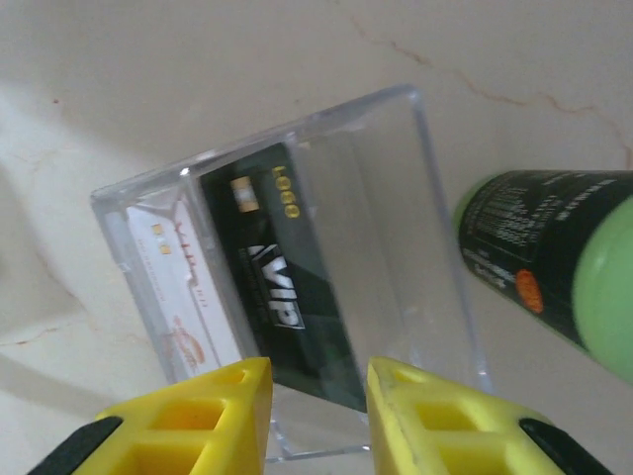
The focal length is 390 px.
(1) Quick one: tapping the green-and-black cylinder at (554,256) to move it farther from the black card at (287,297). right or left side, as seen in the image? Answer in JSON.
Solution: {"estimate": "left"}
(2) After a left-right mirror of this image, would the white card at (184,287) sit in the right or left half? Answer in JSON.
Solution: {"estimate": "right"}
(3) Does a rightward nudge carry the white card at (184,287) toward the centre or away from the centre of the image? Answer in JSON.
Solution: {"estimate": "toward the centre"}
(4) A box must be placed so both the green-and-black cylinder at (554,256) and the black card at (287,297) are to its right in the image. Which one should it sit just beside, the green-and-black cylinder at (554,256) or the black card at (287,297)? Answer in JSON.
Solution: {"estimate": "the black card"}
